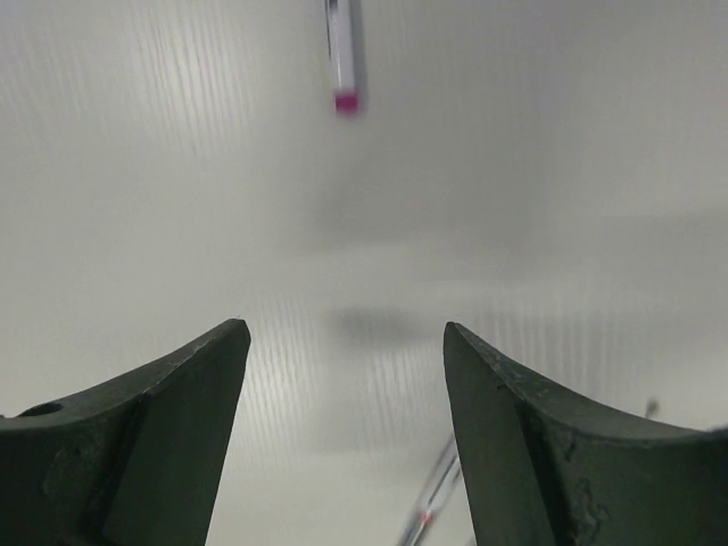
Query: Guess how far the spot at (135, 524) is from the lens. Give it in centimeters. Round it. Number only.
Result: 8
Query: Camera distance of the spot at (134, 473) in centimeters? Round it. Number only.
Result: 8
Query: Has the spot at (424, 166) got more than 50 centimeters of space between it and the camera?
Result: no
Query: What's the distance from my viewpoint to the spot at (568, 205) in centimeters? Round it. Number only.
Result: 18
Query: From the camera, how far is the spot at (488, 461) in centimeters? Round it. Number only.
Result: 9
